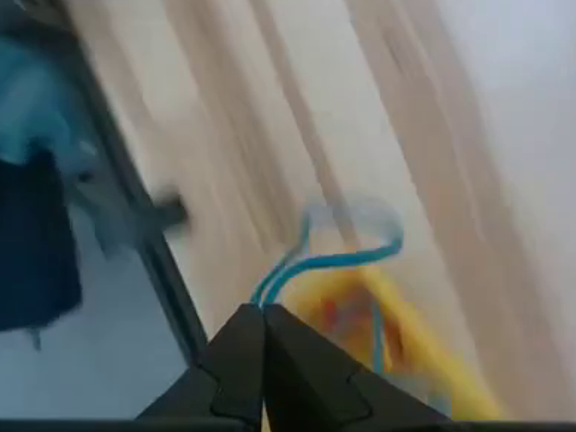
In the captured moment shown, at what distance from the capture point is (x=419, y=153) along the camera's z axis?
0.840 ft

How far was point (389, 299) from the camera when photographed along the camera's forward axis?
268mm

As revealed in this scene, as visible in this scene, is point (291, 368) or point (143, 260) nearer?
point (291, 368)

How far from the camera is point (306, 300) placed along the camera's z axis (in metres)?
0.276

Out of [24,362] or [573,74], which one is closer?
[573,74]

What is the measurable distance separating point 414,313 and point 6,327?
616 mm

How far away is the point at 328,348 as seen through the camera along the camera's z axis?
82mm

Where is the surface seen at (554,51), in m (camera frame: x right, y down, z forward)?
(0.119, -0.074, 0.241)

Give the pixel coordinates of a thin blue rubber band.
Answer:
(311, 260)

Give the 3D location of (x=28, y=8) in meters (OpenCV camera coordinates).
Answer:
(-0.131, -0.105, 0.232)

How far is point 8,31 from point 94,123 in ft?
0.221

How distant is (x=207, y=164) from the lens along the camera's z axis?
275 millimetres

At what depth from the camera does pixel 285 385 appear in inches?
3.20

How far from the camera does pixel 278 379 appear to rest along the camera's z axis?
0.085 meters

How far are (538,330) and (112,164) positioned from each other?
24.9cm

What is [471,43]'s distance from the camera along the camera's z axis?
24.6cm

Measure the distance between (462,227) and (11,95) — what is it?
444 mm
